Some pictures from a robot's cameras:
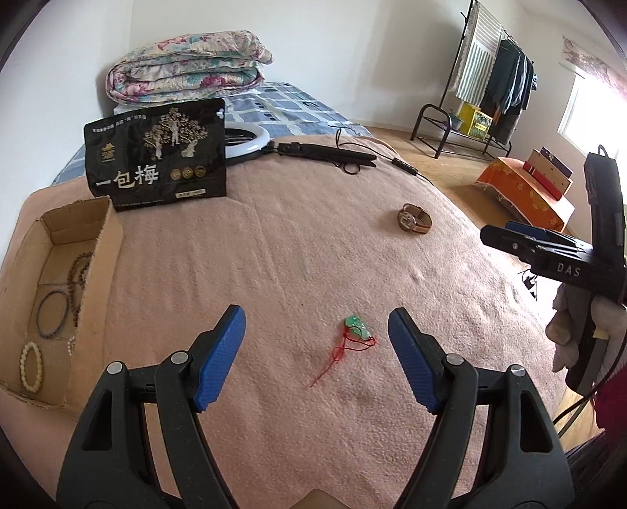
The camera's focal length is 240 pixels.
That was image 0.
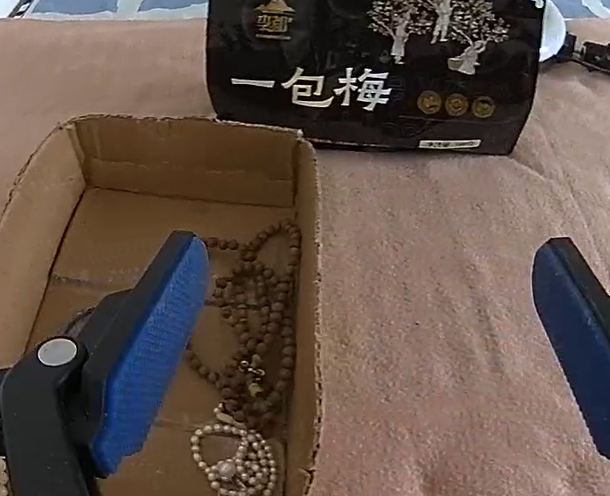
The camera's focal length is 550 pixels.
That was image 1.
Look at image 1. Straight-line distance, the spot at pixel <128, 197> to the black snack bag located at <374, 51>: 20 centimeters.
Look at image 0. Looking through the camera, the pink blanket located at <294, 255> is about 30 centimeters away.
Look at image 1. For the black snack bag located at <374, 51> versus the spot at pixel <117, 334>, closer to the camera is the spot at pixel <117, 334>.
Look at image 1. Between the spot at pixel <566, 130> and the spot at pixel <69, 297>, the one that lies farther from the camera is the spot at pixel <566, 130>.
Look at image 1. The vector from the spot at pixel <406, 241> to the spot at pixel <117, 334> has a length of 29 centimeters.
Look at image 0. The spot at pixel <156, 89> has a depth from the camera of 68 centimeters.
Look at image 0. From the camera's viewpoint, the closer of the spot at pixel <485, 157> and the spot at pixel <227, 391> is the spot at pixel <227, 391>.
